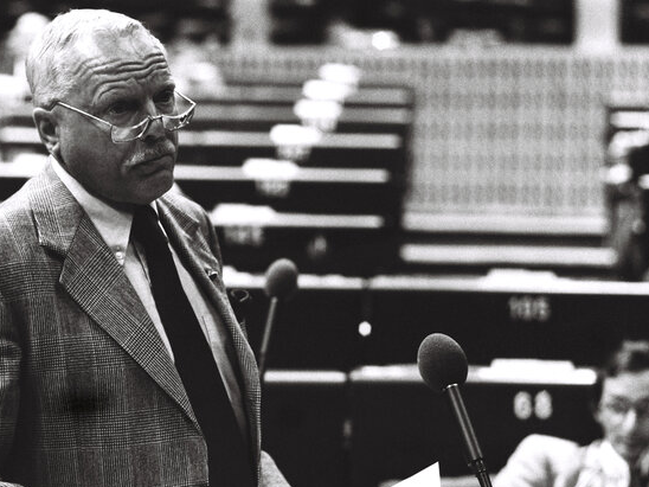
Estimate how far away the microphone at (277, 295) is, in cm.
436.7
